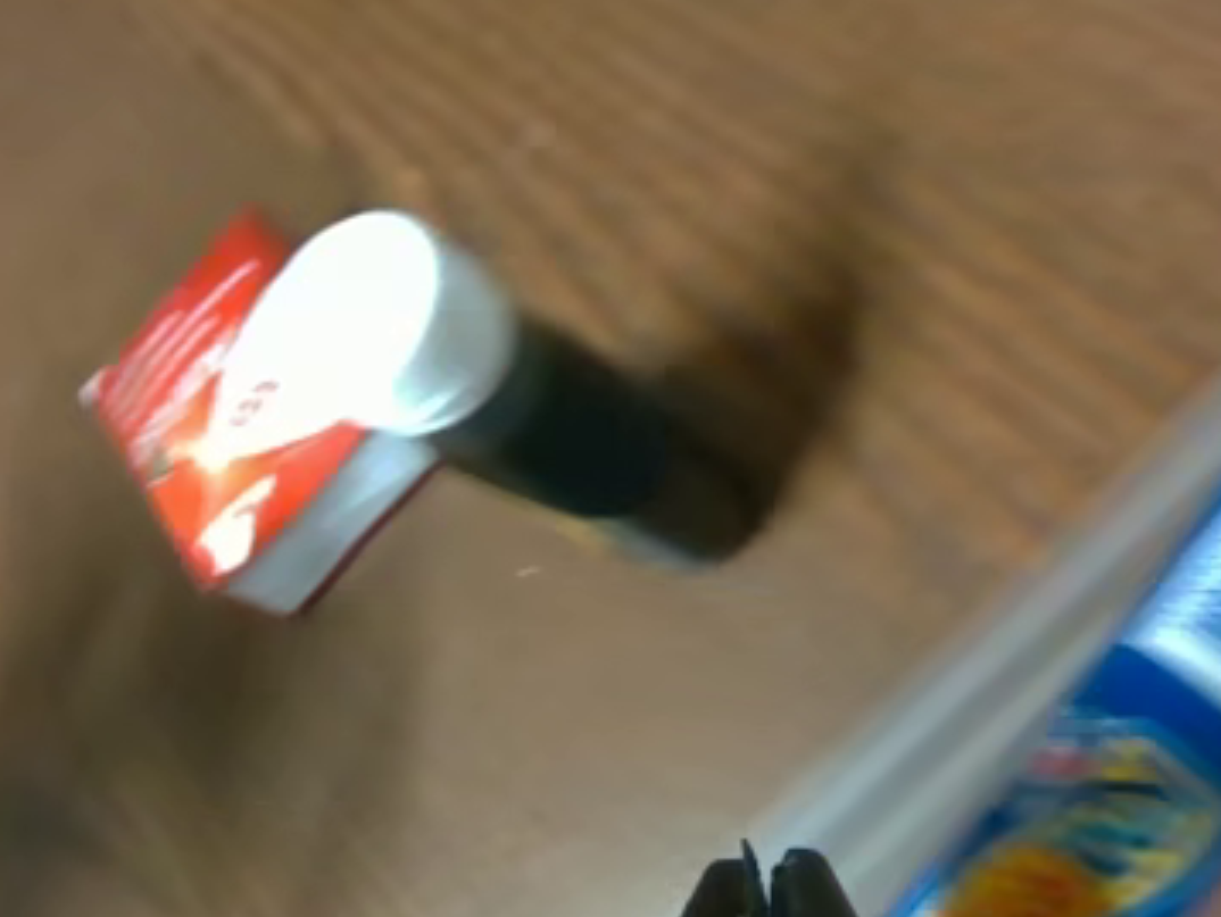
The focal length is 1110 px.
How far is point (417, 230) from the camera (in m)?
0.16
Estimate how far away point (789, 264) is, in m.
0.27
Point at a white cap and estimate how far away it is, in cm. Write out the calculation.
Location: (376, 342)
Edges: (339, 222), (365, 425)
Size in pixels = sqrt((365 - 339)^2 + (425 - 222)^2) = 205 px
Physical size ≈ 3.1 cm
Distance = focal length * physical size / size in pixels = 1110 * 3.1 / 205 = 16.8 cm
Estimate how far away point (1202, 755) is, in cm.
11.7
